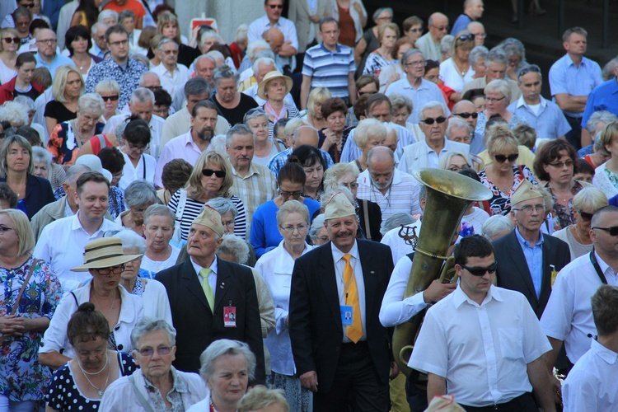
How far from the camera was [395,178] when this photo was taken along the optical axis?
19.5 metres

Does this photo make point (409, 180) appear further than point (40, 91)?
No

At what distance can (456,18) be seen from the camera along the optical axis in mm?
42594

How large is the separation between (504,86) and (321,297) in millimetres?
10602

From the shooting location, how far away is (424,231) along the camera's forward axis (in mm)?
13937

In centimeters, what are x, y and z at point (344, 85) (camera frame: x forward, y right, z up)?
(2980, 49, 171)

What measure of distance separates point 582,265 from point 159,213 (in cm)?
344

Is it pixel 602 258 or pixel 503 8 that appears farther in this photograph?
pixel 503 8

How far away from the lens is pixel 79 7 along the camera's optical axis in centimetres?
3491

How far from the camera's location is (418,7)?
44.6 meters

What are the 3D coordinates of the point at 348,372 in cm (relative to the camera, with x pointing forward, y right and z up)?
(1492, 28, -118)

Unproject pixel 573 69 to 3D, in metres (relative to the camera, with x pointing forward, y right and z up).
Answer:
(29.22, 3.67, 1.89)

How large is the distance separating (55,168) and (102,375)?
8093 mm

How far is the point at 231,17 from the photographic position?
3725cm

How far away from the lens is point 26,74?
26.6 m

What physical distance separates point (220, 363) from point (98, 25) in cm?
2024

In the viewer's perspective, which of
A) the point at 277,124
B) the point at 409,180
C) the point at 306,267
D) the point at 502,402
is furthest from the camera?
the point at 277,124

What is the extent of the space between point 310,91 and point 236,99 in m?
3.99

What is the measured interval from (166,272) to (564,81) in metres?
15.1

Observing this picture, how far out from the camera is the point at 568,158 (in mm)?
19359

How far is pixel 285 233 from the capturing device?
647 inches

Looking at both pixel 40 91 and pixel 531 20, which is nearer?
pixel 40 91

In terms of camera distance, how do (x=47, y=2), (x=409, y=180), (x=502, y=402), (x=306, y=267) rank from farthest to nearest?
1. (x=47, y=2)
2. (x=409, y=180)
3. (x=306, y=267)
4. (x=502, y=402)
